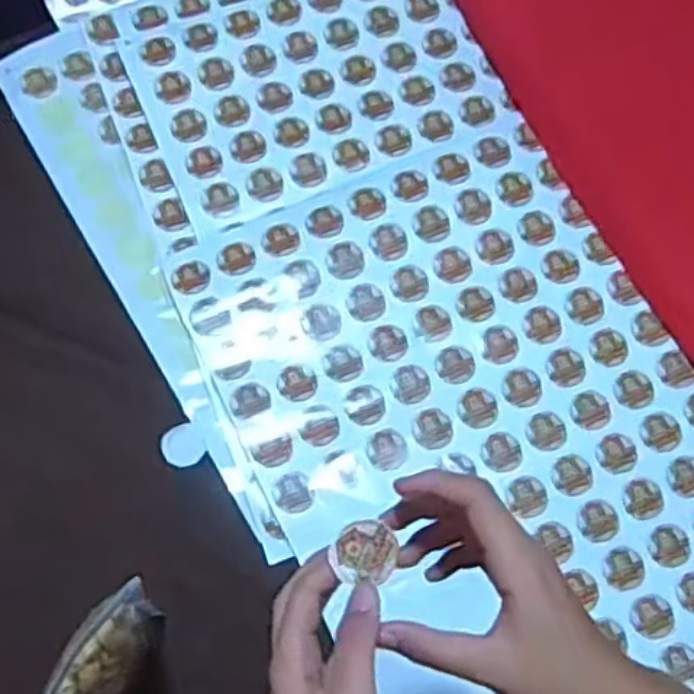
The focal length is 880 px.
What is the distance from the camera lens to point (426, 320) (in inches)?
27.64

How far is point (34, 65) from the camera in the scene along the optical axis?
789 millimetres

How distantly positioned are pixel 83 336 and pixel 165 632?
0.23 metres

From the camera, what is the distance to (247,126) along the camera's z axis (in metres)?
0.77

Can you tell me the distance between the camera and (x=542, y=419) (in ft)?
2.20

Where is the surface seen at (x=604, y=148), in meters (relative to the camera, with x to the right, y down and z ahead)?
(0.256, -0.193, 0.896)

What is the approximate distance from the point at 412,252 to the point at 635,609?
323mm

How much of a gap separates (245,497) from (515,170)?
350 millimetres

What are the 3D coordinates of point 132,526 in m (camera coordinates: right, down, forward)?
(-0.155, 0.131, 0.628)

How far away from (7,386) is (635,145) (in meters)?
0.62

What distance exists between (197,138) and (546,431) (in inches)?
14.83

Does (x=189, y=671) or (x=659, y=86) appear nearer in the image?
(x=189, y=671)

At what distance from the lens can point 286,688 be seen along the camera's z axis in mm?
369

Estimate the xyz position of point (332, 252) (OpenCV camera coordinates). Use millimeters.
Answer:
(-11, -73, 713)

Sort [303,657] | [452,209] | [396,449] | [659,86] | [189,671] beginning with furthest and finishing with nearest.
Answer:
1. [659,86]
2. [452,209]
3. [396,449]
4. [189,671]
5. [303,657]

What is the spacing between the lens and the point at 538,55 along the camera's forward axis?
2.921 ft

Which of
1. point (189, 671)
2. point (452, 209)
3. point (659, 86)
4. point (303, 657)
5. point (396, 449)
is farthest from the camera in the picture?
point (659, 86)

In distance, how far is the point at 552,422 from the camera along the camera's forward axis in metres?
0.67

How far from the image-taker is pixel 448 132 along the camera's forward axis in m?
0.77

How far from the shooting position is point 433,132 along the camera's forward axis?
0.77m

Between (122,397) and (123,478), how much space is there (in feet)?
0.20

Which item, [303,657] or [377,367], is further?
[377,367]

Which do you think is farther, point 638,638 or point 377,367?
point 377,367
